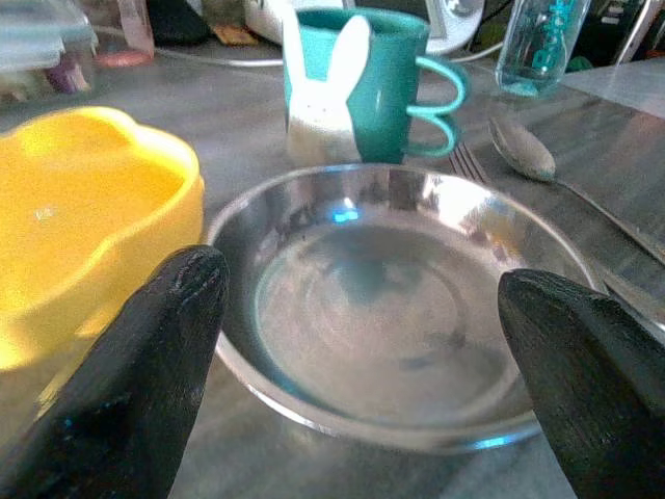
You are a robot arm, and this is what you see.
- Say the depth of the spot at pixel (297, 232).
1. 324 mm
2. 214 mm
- 2
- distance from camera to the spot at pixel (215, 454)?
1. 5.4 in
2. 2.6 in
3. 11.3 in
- 1
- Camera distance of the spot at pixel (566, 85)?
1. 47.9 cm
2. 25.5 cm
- 1
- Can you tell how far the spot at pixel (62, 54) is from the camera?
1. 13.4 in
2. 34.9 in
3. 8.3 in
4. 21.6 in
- 1
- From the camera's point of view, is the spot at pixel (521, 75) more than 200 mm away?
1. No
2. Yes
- 2
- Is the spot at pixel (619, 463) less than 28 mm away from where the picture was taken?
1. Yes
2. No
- 2
